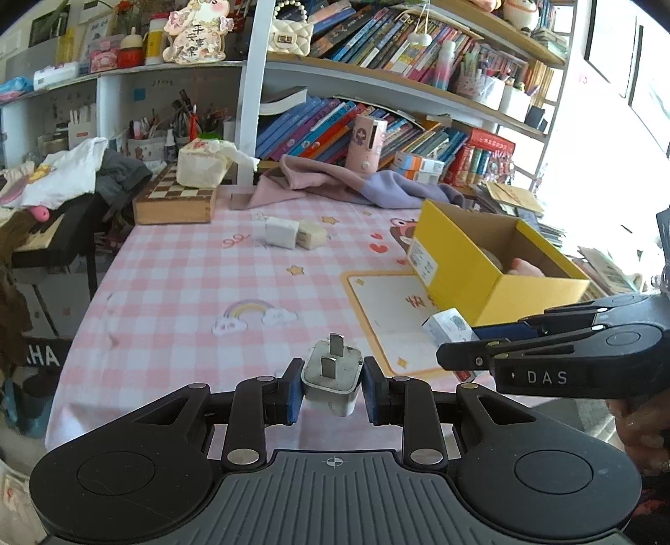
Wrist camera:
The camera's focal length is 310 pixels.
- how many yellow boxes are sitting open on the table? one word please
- one
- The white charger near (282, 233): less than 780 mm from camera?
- Yes.
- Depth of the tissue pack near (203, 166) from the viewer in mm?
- 520 mm.
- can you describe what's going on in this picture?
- a black gripper is holding a white plug adapter above a table with a pink and white checked cover. a yellow box, a chessboard case and a purple-grey cloth are on the table, with shelves full of books and odds and ends behind. another black robot arm reaches in from the right, and part of a hand shows at the edge.
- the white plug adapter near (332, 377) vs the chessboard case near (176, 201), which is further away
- The chessboard case.
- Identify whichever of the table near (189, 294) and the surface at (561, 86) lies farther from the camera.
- The surface at (561, 86).
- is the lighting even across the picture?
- no, the right side is very bright and the wall there looks washed out.
